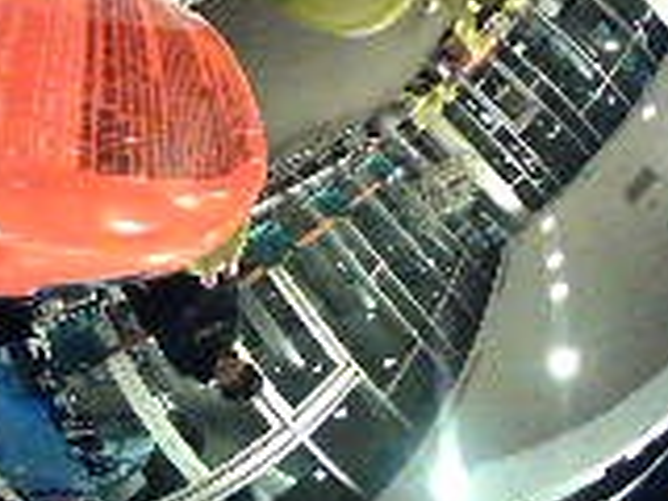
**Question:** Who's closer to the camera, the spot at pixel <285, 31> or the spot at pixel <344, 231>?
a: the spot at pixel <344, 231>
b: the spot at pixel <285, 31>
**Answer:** b

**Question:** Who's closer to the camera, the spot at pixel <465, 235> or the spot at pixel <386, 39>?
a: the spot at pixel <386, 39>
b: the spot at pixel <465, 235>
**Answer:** a

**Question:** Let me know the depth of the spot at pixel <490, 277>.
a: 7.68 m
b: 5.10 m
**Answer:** b

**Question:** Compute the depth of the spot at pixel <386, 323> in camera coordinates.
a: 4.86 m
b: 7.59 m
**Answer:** a

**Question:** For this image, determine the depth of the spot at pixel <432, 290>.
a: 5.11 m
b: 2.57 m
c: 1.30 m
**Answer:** a

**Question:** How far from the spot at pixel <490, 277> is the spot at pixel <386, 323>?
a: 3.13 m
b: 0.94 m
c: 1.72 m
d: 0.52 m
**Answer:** c

